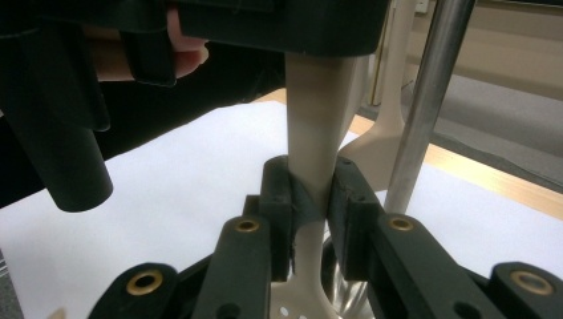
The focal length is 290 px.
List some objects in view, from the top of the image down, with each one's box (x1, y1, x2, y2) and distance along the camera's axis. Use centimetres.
- metal pole: [385, 0, 475, 213], 14.7 cm
- beige plastic spatula: [340, 0, 417, 191], 24.1 cm
- beige plastic spatula: [270, 54, 368, 319], 9.4 cm
- white paper sheet: [0, 102, 563, 319], 41.1 cm

